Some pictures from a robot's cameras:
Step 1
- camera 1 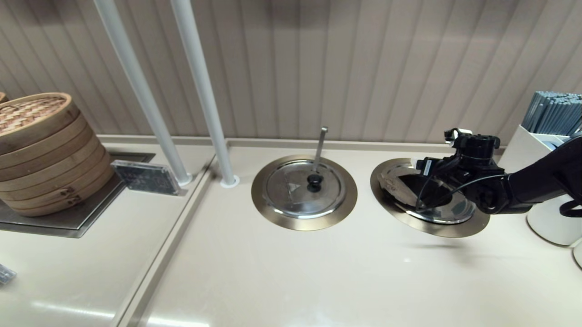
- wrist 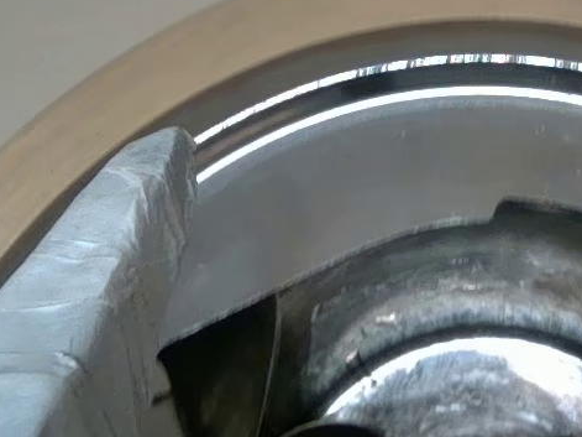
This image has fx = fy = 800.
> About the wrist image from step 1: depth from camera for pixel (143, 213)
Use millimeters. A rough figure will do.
106
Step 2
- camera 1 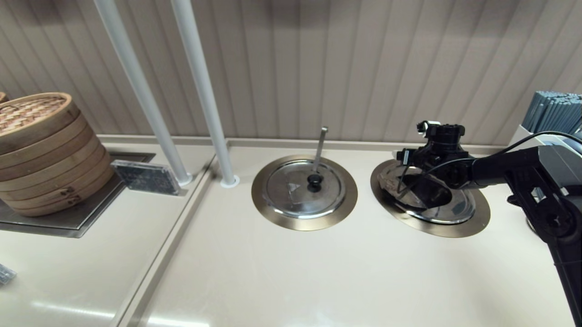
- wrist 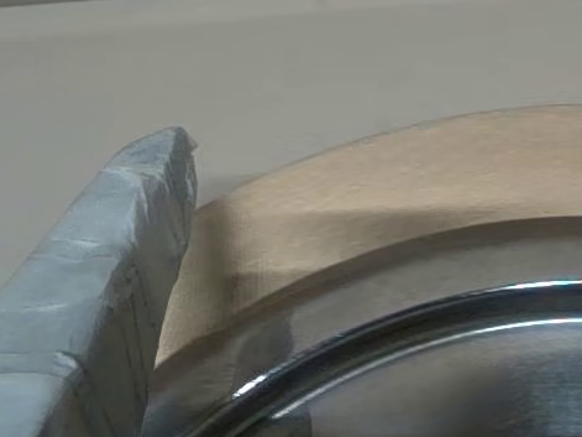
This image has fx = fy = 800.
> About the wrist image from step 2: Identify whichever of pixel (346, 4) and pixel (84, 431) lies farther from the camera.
pixel (346, 4)
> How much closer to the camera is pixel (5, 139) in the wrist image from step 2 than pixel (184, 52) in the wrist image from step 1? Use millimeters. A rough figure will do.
29
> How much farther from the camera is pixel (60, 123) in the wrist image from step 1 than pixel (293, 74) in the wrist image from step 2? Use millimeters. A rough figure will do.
35
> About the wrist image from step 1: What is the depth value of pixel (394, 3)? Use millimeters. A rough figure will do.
186
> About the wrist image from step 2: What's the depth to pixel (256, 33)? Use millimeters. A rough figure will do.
168
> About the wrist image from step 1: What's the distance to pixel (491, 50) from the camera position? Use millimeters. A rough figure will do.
179
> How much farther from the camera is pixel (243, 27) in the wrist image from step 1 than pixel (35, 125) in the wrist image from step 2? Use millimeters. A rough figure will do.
27
